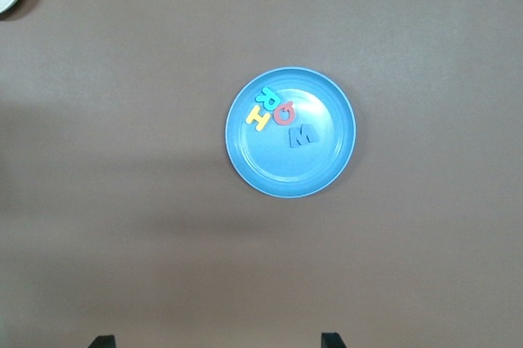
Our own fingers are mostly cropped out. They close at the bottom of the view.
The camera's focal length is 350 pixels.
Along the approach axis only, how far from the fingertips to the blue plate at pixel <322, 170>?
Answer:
The blue plate at pixel <322, 170> is 0.394 metres ahead.
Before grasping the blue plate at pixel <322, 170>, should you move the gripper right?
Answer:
yes
